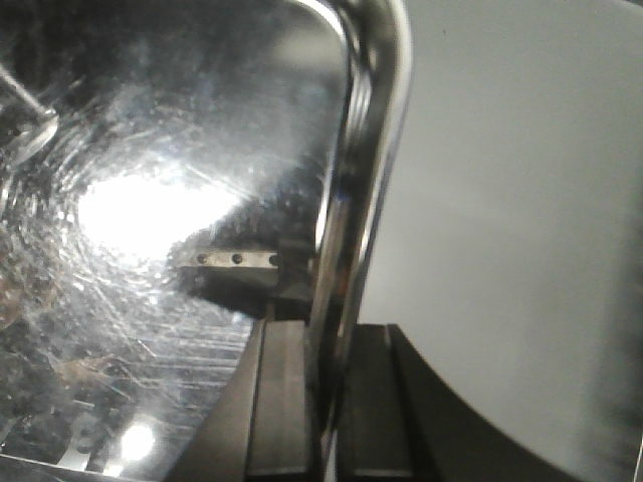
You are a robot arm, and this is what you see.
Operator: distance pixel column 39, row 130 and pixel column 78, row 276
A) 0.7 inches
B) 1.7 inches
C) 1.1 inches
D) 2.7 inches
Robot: B)
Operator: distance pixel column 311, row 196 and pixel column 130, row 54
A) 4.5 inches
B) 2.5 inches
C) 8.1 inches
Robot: B)
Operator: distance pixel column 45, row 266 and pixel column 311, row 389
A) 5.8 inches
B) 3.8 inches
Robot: B)
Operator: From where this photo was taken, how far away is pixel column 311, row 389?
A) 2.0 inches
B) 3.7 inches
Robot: B)
